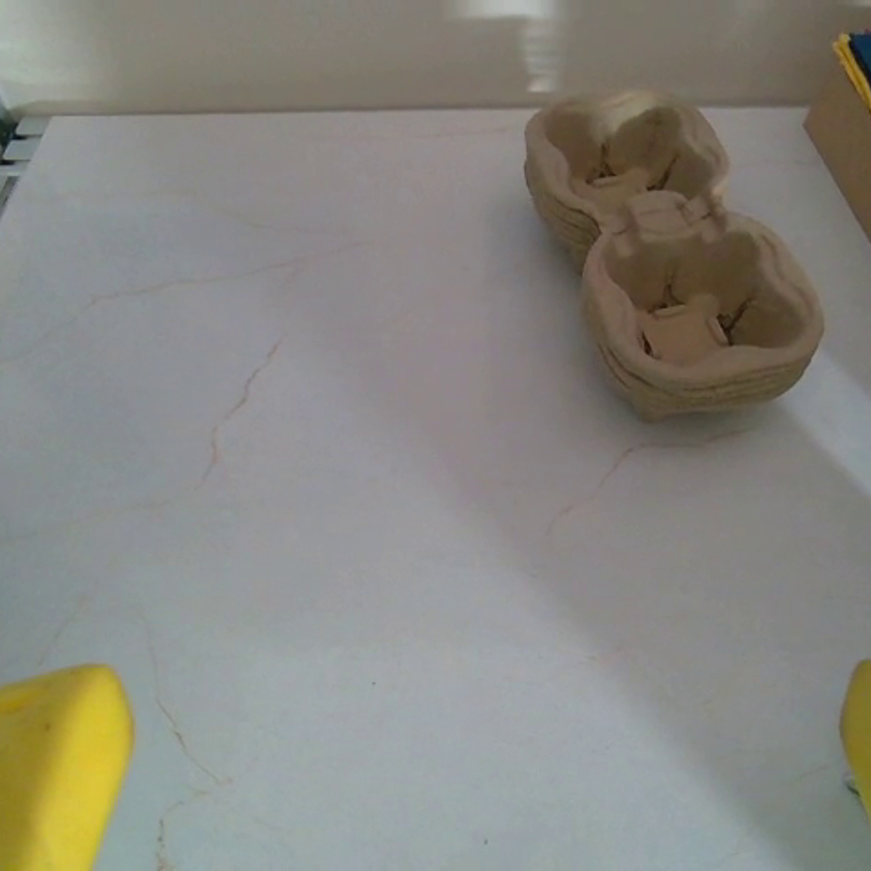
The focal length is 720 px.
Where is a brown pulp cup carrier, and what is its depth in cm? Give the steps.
Pixel: (701, 309)
Edges: (587, 316), (810, 283)
Size in the image = sqrt((810 - 587)^2 + (316 - 283)^2) = 225 px
True size ≈ 10.9 cm
Distance from the camera = focal length * true size / size in the image = 720 * 10.9 / 225 = 34.9 cm
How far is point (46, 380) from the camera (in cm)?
40.8
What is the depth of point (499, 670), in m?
0.32
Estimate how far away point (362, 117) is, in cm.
53.0
